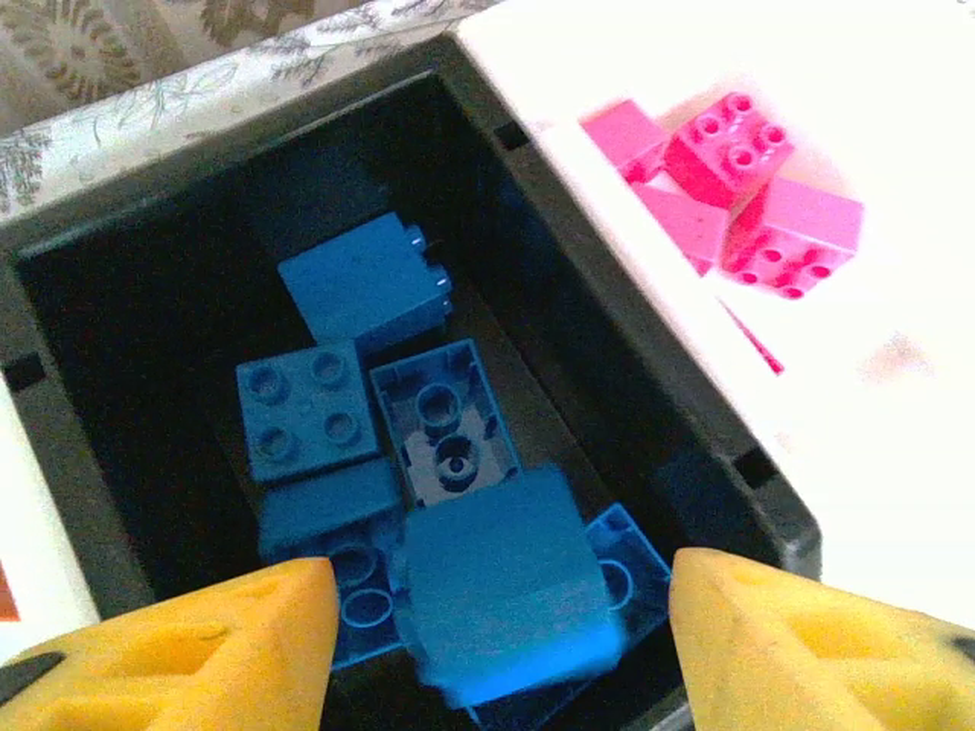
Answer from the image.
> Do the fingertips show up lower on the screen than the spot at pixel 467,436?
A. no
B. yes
B.
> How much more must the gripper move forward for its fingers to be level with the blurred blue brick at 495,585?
0.8 in.
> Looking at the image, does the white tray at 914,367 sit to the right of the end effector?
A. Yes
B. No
A.
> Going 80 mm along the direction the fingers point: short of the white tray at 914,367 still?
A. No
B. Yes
B.
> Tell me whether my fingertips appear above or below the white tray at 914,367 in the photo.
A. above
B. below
B.
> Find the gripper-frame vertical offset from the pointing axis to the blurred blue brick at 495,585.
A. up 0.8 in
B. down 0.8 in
B.
